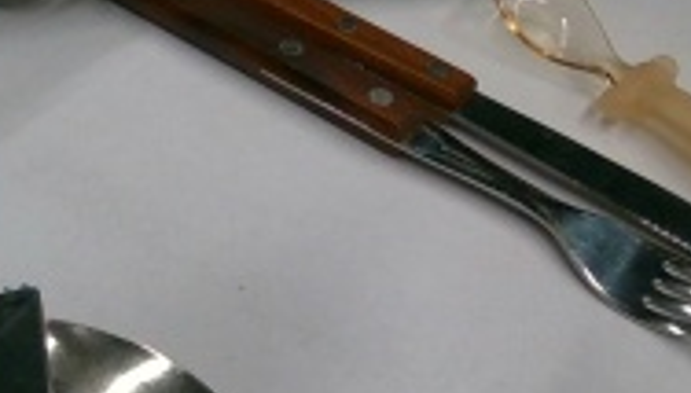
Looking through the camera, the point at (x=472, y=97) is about 20 cm away.
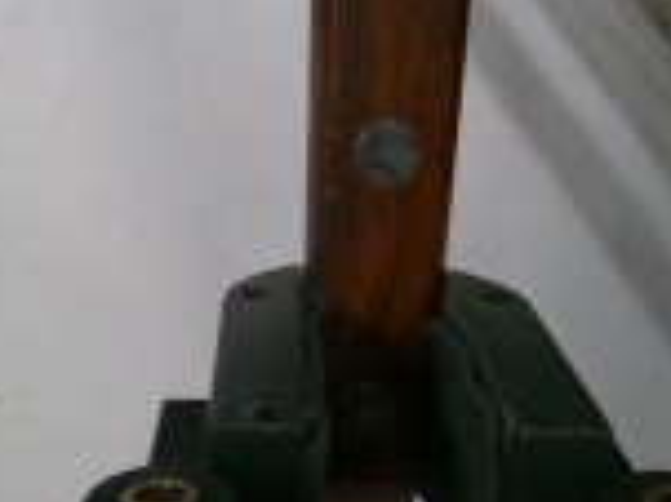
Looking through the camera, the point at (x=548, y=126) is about 17 cm away.
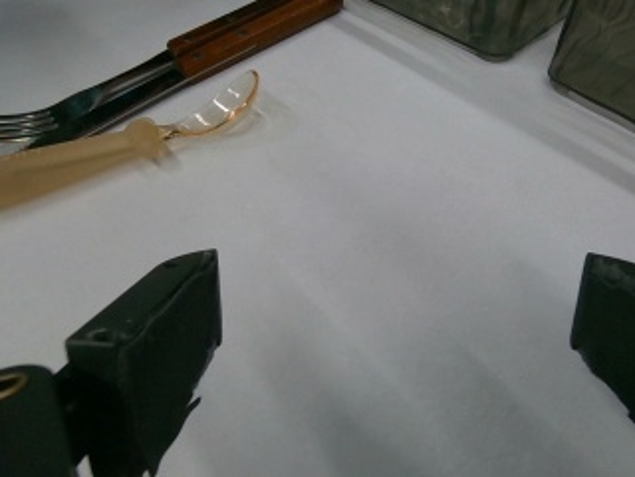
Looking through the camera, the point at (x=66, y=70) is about 24 cm away.
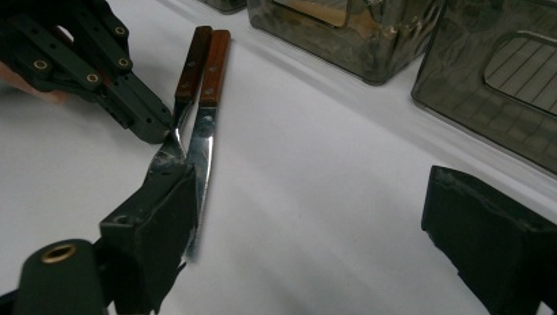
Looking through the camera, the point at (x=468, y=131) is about 18 cm away.
